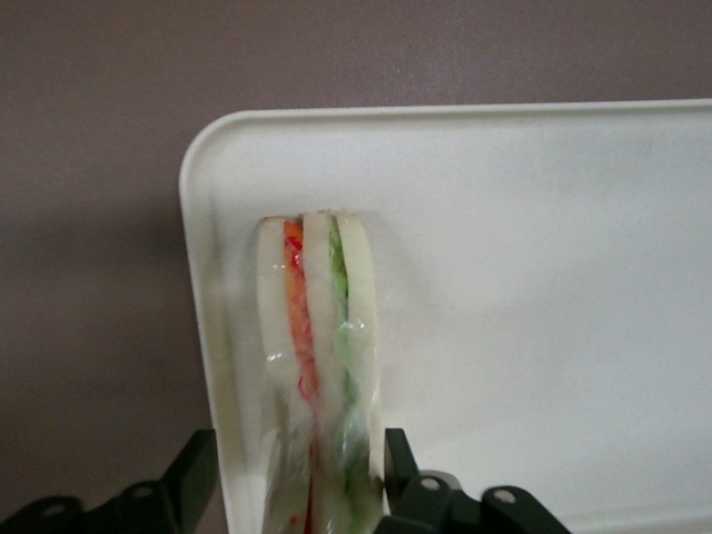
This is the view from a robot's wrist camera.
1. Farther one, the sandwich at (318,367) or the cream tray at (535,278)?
cream tray
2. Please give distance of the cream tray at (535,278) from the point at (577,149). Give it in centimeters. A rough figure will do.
7
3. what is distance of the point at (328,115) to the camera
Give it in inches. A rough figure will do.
8
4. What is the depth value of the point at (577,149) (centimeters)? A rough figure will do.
22
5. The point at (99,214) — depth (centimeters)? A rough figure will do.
20
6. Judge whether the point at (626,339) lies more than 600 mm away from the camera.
No
